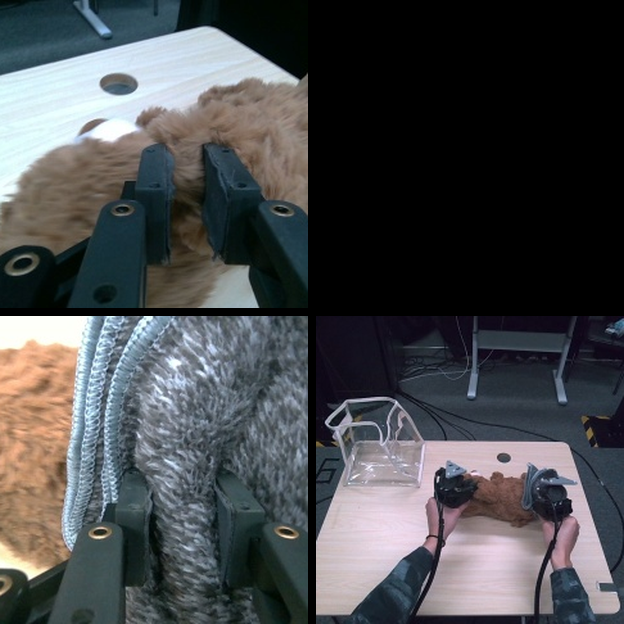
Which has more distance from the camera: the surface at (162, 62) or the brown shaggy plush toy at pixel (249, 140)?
the surface at (162, 62)
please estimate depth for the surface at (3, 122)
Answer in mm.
roughly 306mm
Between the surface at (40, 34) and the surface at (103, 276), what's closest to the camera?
the surface at (103, 276)
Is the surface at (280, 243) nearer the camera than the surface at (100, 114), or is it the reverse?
the surface at (280, 243)
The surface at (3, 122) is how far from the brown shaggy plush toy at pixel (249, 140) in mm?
roughly 282mm
